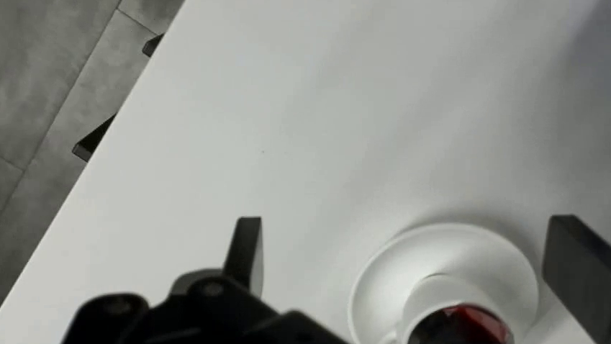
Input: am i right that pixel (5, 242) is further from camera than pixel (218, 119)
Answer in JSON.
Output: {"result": true}
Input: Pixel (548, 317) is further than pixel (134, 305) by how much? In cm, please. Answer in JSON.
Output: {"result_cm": 24.6}
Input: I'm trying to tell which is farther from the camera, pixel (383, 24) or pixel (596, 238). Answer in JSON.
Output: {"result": "pixel (383, 24)"}
